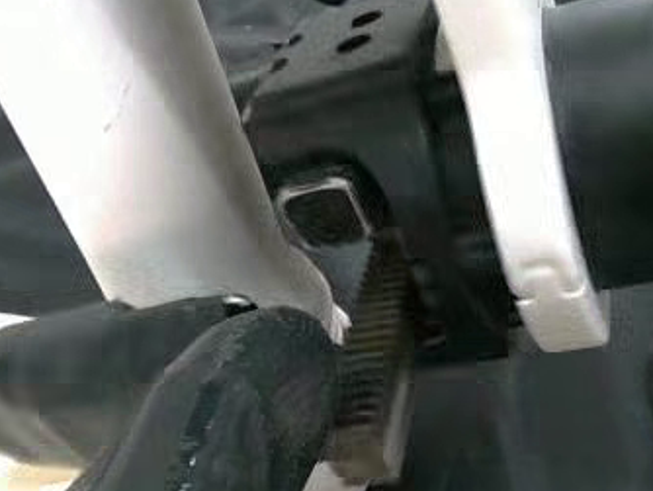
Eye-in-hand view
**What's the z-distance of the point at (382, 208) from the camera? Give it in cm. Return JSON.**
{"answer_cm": 11.6}

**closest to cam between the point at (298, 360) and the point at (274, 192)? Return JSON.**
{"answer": "point at (298, 360)"}

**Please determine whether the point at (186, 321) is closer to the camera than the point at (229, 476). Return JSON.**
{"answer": false}

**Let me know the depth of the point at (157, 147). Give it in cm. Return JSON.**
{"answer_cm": 13.0}

